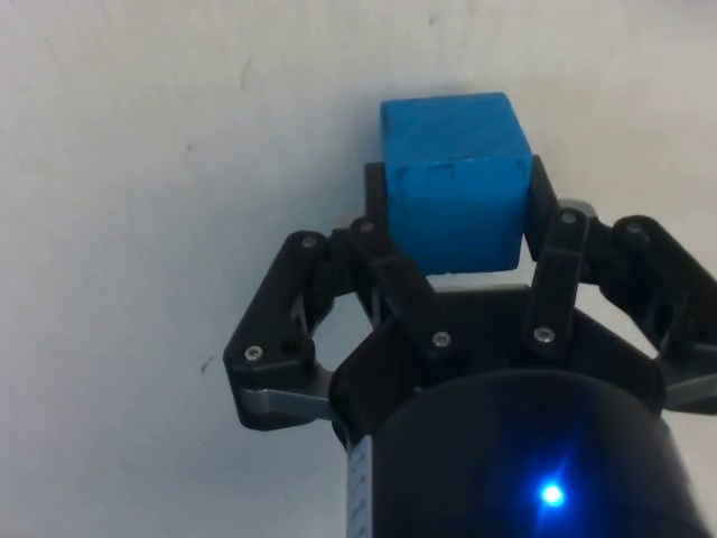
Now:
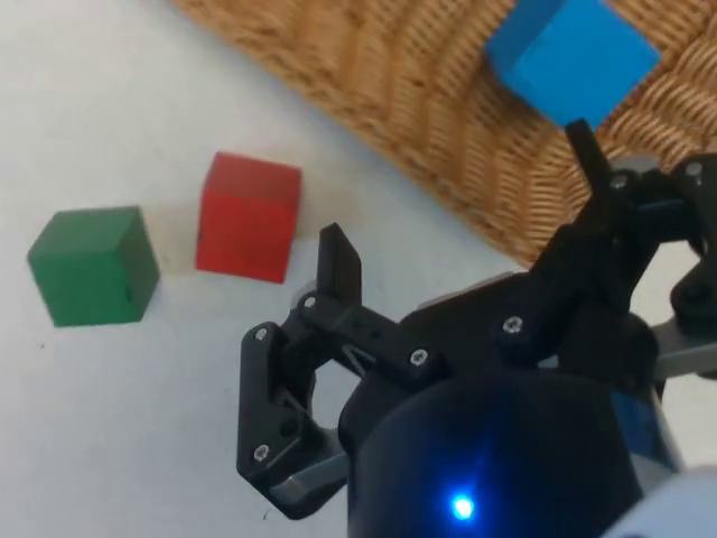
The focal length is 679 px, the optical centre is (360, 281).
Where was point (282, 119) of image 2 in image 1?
out of view
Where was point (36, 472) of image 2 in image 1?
out of view
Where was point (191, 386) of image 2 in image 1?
[153, 128]
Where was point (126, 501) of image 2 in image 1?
[19, 306]
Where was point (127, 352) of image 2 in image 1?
[62, 42]
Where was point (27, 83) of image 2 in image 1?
out of view
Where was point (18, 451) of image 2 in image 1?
out of view
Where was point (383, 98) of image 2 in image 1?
out of view
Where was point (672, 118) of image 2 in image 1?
out of view
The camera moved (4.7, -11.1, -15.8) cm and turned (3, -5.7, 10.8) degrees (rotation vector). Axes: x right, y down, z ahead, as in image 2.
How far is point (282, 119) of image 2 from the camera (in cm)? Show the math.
In image 1: out of view, so can't triangulate
Estimated depth ≈ 37.5 cm
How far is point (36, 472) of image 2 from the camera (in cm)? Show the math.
In image 1: out of view, so can't triangulate
Estimated depth ≈ 52.9 cm
